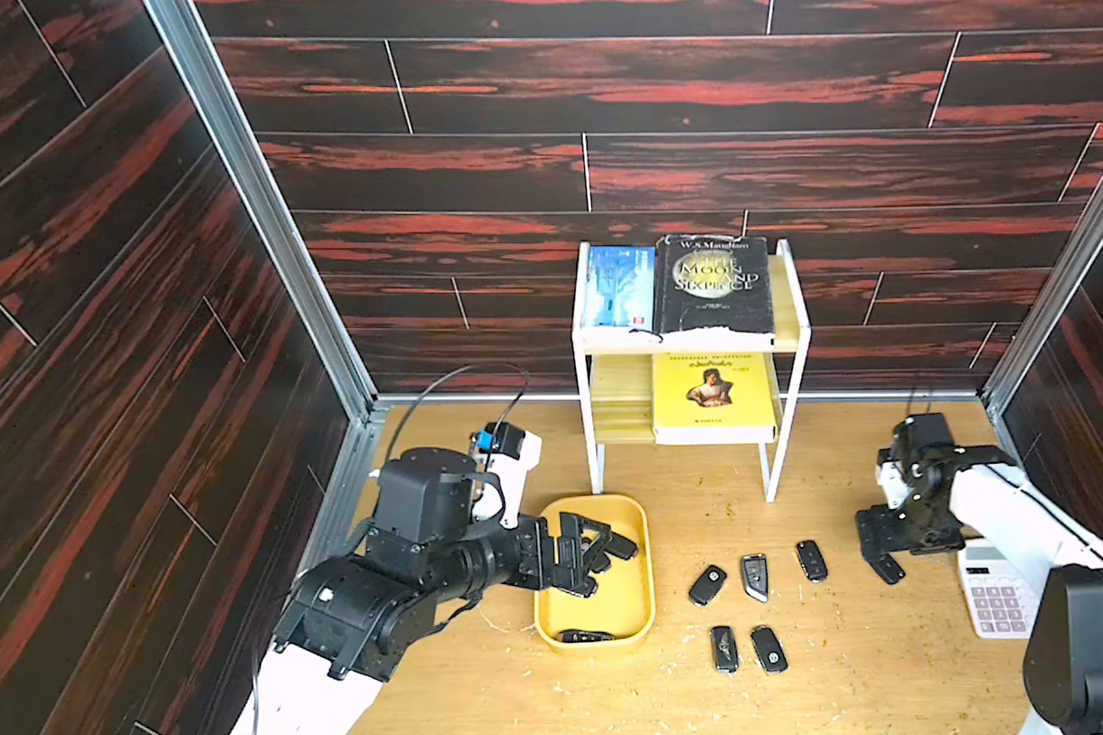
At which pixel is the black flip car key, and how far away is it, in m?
(706, 586), 0.981 m
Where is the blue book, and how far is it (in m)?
(626, 302), 0.864 m
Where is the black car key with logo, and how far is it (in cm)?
(768, 649), 91.4 cm
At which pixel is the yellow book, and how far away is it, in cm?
(701, 396), 96.8 cm
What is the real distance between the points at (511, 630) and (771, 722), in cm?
38.1
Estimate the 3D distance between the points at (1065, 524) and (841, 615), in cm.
43.5
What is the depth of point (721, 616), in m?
0.967
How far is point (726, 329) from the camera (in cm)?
80.9
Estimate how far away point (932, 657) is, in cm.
92.2
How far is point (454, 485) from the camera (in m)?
0.492
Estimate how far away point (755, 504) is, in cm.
108.0
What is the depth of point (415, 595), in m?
0.467
